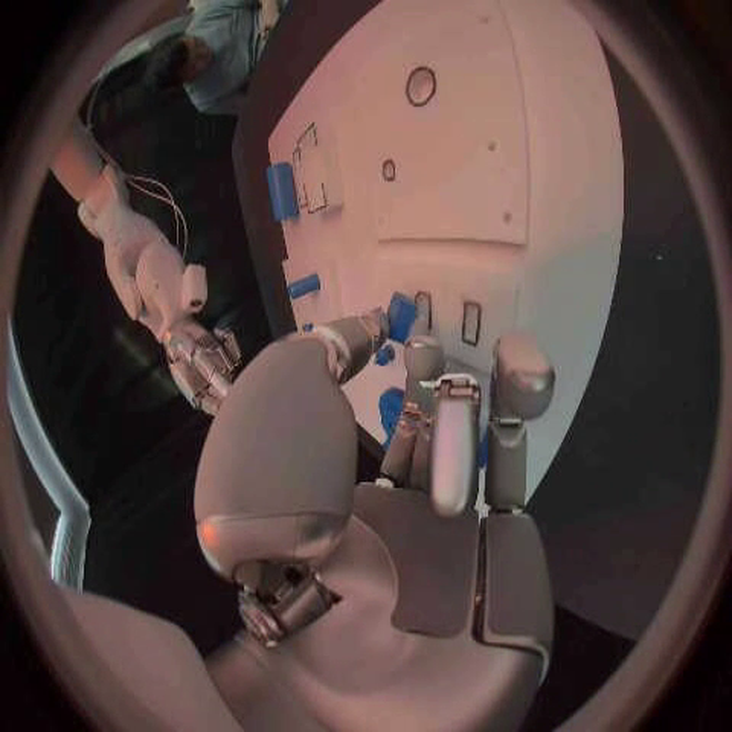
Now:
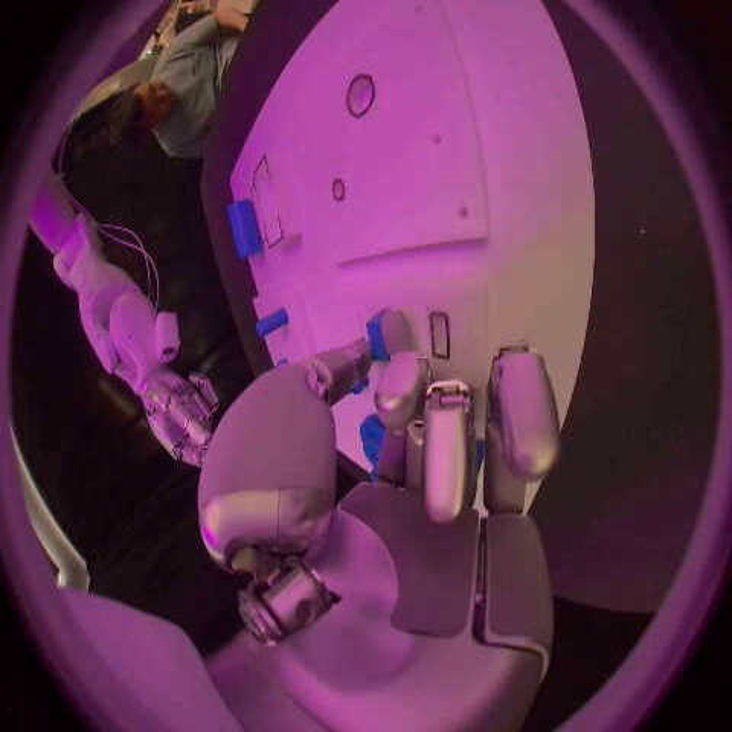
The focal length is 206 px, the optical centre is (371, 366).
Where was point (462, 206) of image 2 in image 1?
[507, 211]
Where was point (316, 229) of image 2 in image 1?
[360, 203]
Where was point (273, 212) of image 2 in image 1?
[317, 180]
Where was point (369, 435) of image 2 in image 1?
[389, 406]
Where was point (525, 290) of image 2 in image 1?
[553, 298]
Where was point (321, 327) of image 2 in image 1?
[353, 297]
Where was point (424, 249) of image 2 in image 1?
[466, 242]
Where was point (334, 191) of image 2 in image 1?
[385, 171]
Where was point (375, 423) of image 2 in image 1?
[396, 396]
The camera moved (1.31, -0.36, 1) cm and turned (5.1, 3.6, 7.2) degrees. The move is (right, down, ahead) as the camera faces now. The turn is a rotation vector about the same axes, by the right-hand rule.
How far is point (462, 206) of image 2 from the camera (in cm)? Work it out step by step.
In image 1: (507, 211)
Lens distortion: too large to triangulate
Depth by eye ~ 7.9 cm
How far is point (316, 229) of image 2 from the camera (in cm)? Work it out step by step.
In image 1: (360, 203)
Lens distortion: too large to triangulate
Depth by eye ~ 15.1 cm
